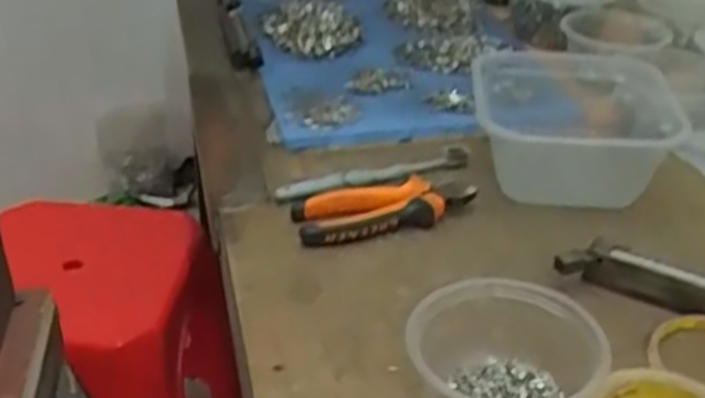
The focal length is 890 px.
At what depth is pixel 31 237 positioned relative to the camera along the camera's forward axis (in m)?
1.05

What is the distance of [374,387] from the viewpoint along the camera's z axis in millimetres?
564

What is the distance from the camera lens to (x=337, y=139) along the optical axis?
2.698 ft

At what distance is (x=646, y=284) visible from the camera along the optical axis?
0.63 meters

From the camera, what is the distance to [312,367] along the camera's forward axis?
0.57 meters

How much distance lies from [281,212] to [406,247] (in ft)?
0.35

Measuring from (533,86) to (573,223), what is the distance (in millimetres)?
182

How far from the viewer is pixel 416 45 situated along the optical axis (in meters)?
0.97

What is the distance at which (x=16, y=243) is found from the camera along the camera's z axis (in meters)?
1.03

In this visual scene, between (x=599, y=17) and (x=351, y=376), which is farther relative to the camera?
(x=599, y=17)

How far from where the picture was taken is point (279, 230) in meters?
0.69

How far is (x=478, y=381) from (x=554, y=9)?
556mm

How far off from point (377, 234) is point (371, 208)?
0.02m

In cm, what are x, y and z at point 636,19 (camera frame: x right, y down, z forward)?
(31.8, -20.1, 98.9)

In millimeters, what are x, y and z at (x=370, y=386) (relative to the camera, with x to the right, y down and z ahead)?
(11, 118, 565)

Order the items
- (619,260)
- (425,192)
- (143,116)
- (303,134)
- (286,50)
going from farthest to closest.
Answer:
1. (143,116)
2. (286,50)
3. (303,134)
4. (425,192)
5. (619,260)

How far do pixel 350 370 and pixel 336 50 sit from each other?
47.6 centimetres

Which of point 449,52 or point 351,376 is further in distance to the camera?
point 449,52

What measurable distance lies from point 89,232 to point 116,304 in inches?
3.97

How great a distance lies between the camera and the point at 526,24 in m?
1.00

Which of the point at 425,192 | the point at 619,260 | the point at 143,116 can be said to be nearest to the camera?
the point at 619,260

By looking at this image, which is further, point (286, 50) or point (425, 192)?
point (286, 50)

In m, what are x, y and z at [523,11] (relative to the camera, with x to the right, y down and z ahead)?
(0.195, -0.213, 1.010)
